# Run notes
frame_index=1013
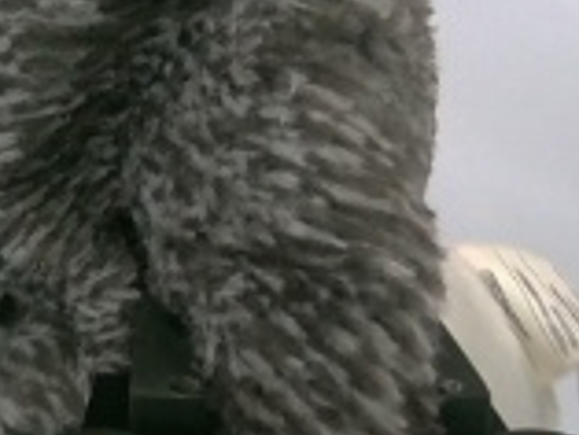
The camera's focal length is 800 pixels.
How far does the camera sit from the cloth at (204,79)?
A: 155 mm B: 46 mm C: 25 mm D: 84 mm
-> D
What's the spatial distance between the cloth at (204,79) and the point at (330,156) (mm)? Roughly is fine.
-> 16 mm
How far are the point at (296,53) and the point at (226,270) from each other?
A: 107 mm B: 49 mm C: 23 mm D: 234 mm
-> C
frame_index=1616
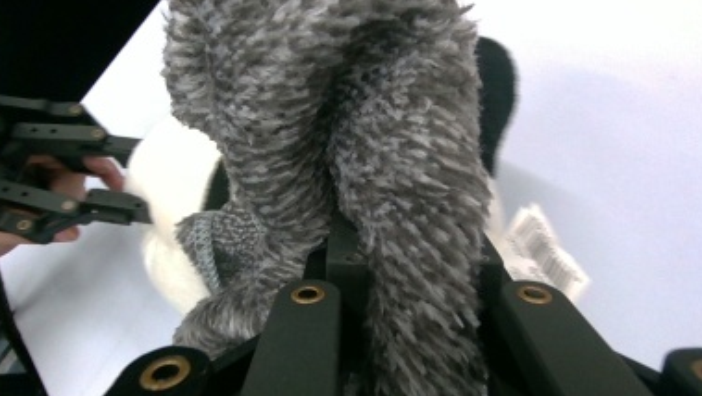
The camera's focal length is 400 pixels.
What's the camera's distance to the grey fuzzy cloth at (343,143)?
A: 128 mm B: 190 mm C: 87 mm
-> C
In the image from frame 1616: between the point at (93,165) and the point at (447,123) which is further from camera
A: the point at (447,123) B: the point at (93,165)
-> B
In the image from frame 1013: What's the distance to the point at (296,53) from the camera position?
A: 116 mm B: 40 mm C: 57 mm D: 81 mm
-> D
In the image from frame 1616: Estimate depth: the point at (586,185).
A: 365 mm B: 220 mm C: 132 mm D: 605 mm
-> B
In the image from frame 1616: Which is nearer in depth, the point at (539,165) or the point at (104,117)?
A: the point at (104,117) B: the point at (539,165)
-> B
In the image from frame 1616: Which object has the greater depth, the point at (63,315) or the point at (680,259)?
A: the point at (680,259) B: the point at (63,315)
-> B
